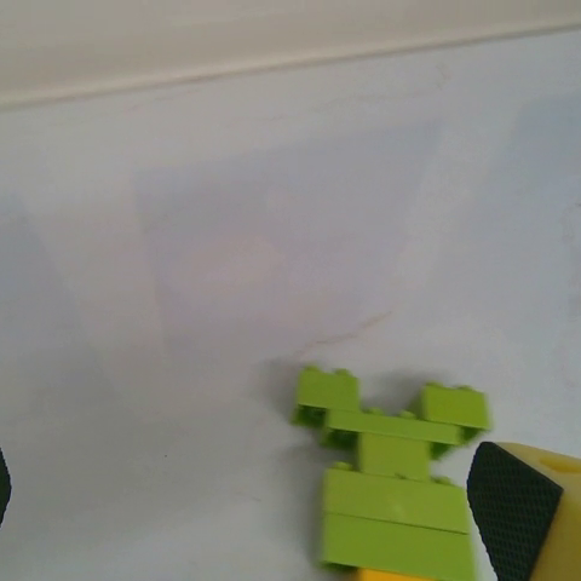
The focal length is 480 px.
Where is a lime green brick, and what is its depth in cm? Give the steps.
Position in the image: (430, 553)
Endpoints: (322, 537), (472, 559)
Size in the image = √((472 − 322)² + (559 − 537)²) = 152 px
Actual size ≈ 6.2 cm
Depth = focal length × actual size ÷ size in the image = 480 × 6.2 ÷ 152 = 19.6 cm
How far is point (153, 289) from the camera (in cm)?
31.0
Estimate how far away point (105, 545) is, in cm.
22.5
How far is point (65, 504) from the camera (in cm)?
23.6
